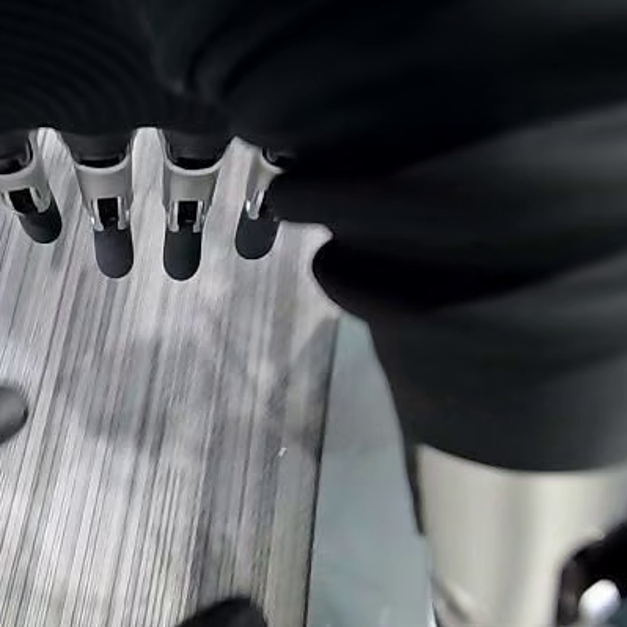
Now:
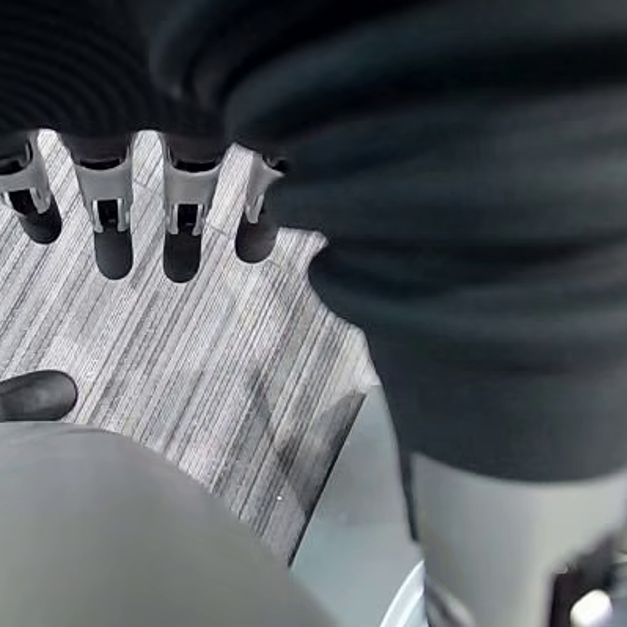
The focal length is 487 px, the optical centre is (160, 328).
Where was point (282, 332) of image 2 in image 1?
[232, 277]
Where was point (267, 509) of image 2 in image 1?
[273, 467]
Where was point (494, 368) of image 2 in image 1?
on the gripper
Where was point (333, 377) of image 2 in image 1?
[302, 308]
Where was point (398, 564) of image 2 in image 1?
hidden
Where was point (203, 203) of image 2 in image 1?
on the gripper
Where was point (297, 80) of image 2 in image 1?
on the gripper
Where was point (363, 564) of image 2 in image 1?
[384, 491]
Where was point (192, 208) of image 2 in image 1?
on the gripper
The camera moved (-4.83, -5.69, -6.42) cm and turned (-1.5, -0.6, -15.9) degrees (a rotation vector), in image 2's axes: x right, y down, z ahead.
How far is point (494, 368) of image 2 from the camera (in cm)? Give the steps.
Same point in image 1: it moves with the camera, so can't triangulate
Depth ≈ 5.8 cm
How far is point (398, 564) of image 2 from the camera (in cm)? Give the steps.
Same point in image 1: hidden, so can't triangulate
Depth ≈ 44.6 cm
